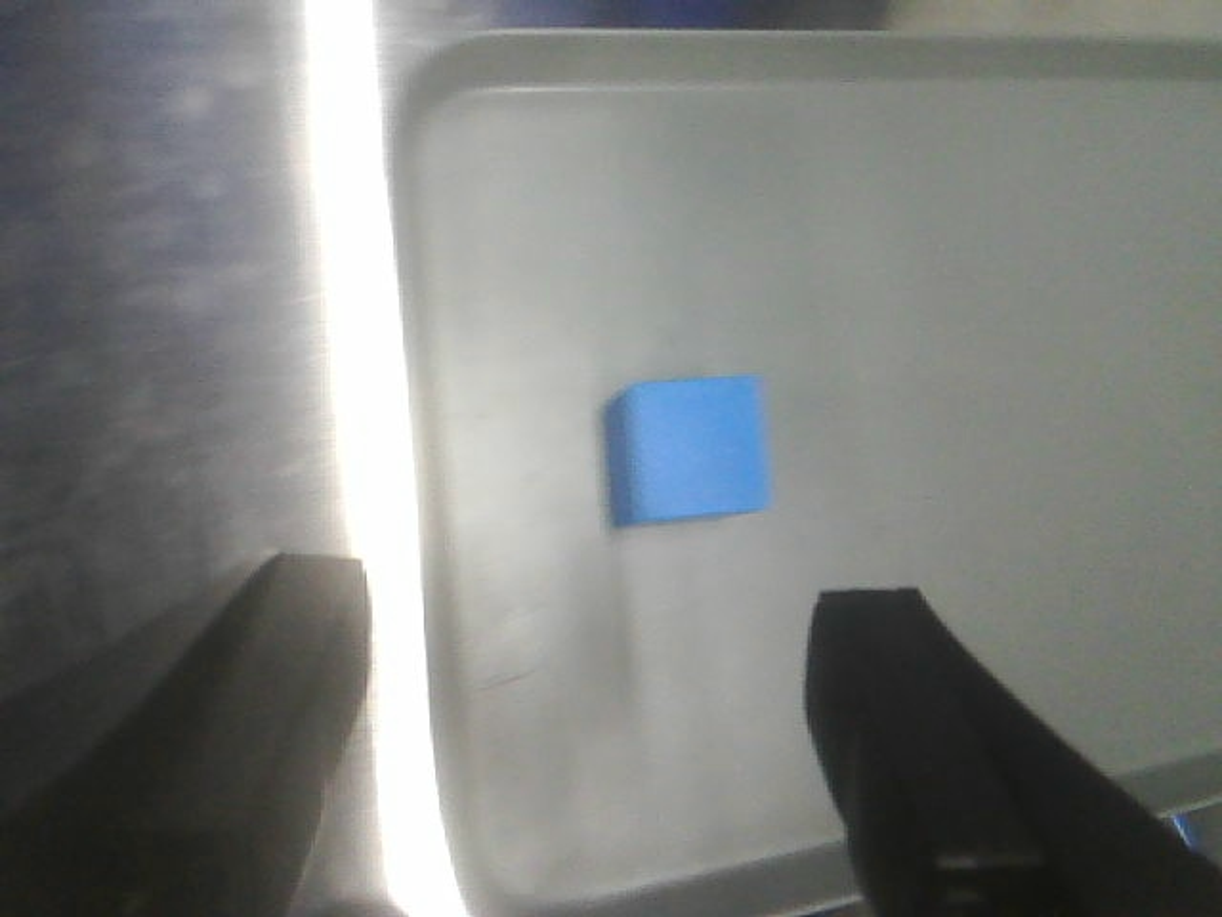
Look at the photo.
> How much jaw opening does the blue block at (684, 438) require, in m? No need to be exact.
0.04 meters
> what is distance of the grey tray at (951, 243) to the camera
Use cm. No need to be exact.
30 centimeters
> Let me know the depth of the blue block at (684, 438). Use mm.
232 millimeters
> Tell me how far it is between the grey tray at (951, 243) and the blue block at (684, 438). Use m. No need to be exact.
0.13 meters
